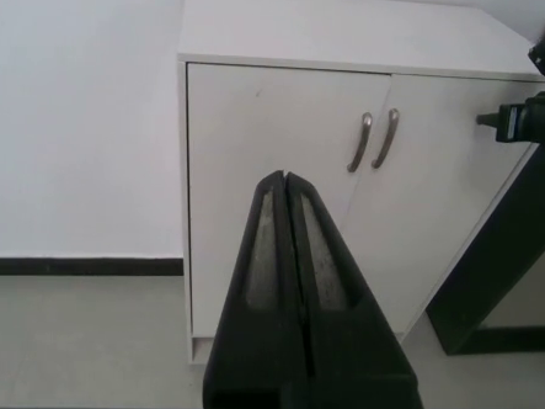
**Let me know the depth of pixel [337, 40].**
~469 mm

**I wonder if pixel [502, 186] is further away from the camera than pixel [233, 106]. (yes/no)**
yes

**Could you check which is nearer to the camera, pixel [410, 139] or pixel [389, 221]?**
pixel [410, 139]

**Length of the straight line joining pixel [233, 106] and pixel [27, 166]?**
~547 mm

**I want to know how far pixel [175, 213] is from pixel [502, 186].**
~622 mm

